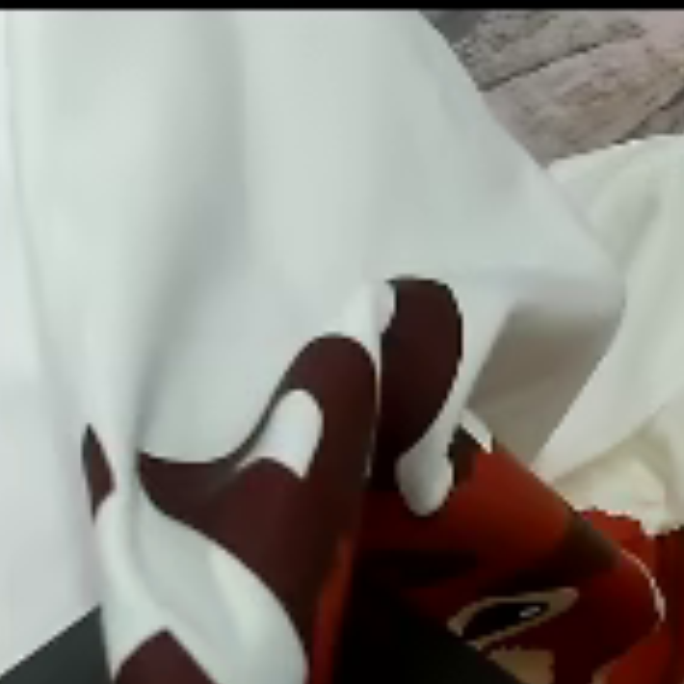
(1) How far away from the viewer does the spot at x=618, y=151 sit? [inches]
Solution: Roughly 16.6 in
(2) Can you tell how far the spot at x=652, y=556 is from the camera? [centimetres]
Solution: Roughly 32.1 cm
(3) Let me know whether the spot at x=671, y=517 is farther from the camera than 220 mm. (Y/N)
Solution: Y
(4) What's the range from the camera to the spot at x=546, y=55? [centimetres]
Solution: Roughly 53.5 cm
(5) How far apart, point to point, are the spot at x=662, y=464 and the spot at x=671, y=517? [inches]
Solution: Roughly 0.7 in
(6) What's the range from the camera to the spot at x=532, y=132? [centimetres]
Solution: Roughly 50.6 cm
